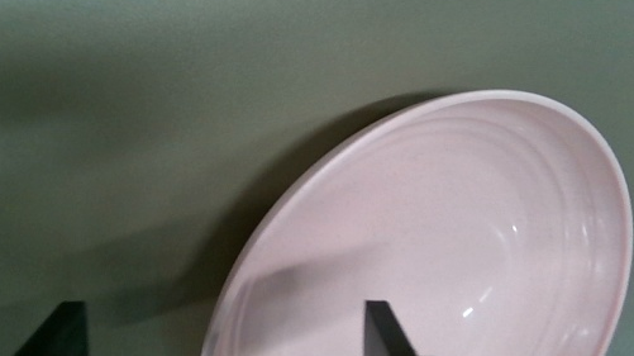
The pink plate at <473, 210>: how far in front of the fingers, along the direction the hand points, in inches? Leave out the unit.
1.5
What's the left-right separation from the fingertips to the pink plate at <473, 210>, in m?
right: 0.099
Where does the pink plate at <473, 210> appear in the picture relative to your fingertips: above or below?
above
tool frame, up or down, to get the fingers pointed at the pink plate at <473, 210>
up
